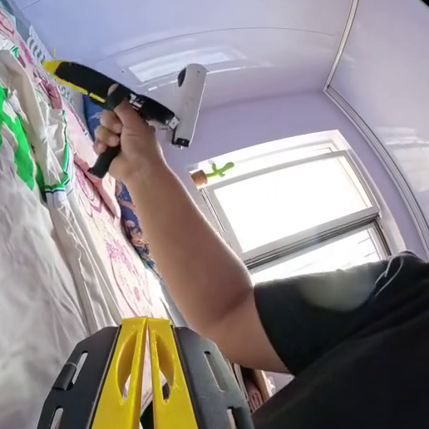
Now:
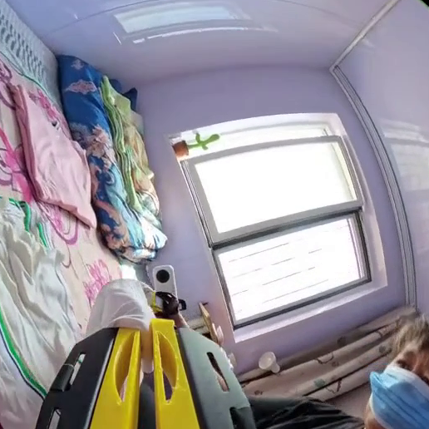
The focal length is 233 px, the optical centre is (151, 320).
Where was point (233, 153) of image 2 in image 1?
[248, 177]
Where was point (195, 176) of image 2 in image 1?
[216, 201]
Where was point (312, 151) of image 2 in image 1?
[321, 167]
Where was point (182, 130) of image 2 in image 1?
[199, 162]
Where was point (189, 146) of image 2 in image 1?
[206, 175]
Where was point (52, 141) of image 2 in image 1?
[80, 132]
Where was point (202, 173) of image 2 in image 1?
[222, 198]
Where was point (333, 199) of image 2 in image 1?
[350, 210]
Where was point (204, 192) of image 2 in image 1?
[225, 215]
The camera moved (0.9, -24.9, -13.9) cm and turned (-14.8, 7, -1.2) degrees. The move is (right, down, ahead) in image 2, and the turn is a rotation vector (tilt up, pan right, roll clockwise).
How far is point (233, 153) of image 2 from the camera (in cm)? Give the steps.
Match in image 1: (248, 177)
Lens distortion: too large to triangulate
Depth by eye ≈ 154.9 cm
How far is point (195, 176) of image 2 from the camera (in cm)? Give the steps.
Match in image 1: (216, 201)
Lens distortion: too large to triangulate
Depth by eye ≈ 161.9 cm
